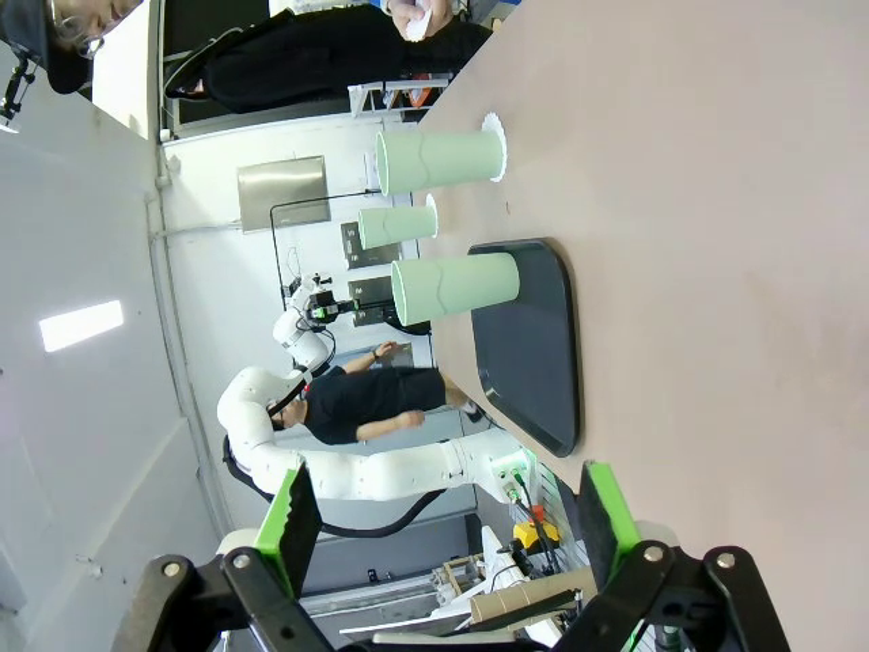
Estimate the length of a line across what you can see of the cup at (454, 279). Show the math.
Actual size ≈ 6.8 cm
Edge pixels: (451, 259), (460, 311)
Size in pixels = √((460 - 451)² + (311 - 259)²) = 53 px
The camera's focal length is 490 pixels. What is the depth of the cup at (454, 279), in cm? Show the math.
Depth = focal length · actual size / size in pixels = 490 · 6.8 / 53 = 62.9 cm
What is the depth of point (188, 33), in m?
3.439
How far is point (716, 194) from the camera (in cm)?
28.8
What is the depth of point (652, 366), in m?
0.398
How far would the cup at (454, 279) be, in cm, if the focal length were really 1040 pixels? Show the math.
Depth = focal length · actual size / size in pixels = 1040 · 6.8 / 53 = 133.4 cm
